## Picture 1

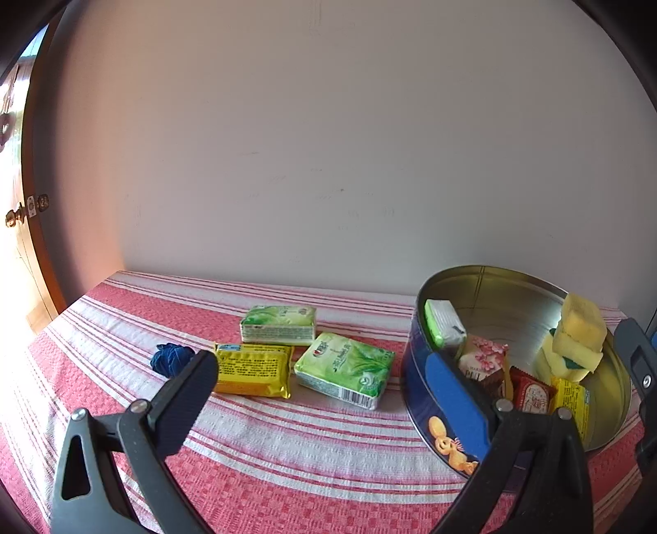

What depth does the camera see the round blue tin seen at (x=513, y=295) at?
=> Approximately 10.5 inches
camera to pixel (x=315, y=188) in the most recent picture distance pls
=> Approximately 11.8 inches
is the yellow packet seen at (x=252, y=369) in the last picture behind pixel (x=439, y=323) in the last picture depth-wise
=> Yes
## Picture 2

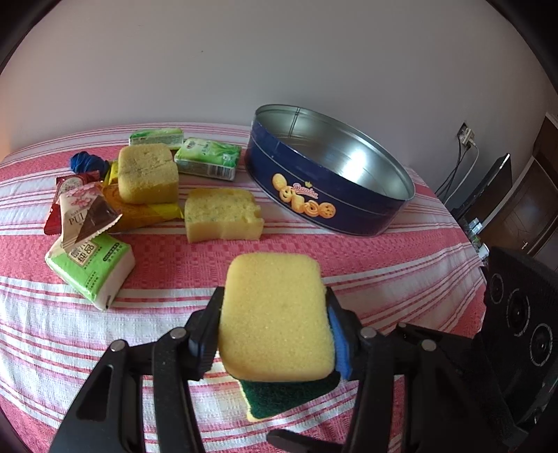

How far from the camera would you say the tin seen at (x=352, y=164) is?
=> Approximately 14.8 inches
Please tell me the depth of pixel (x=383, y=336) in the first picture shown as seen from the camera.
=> Approximately 10.2 inches
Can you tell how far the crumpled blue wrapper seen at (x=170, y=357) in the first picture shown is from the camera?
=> Approximately 7.3 inches
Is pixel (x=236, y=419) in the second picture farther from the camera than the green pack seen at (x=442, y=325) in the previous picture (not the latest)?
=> No
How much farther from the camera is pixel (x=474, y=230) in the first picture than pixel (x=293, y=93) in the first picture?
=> Approximately 1.5 inches
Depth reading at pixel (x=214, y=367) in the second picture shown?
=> Approximately 4.4 inches
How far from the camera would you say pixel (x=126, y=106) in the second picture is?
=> Approximately 9.7 inches
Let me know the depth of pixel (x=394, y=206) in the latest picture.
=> Approximately 7.6 inches
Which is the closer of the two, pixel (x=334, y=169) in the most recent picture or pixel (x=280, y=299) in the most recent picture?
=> Pixel (x=280, y=299) in the most recent picture
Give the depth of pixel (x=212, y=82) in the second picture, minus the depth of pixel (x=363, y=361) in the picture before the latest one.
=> 3.4 inches
